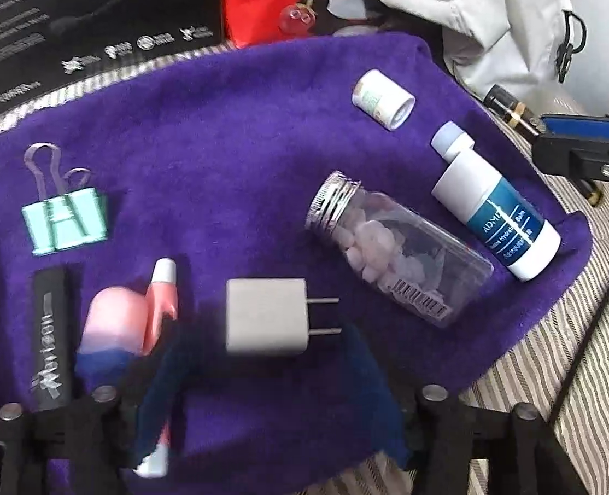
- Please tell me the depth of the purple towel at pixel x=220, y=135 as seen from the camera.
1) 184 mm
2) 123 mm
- 1
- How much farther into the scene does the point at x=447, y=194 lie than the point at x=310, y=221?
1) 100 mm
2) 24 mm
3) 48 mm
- 2
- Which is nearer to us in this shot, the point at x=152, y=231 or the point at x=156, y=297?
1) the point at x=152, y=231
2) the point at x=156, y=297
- 2
